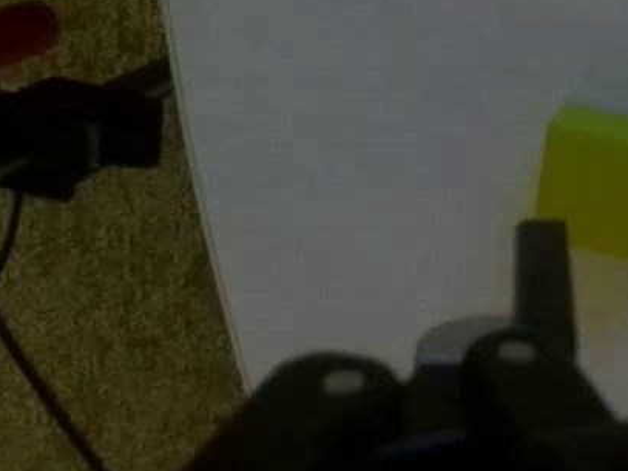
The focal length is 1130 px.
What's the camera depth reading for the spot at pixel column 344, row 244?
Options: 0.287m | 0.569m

0.287m

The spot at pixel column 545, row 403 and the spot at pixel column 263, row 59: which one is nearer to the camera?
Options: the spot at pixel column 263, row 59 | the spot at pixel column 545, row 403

the spot at pixel column 545, row 403

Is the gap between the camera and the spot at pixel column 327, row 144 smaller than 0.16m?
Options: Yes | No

No

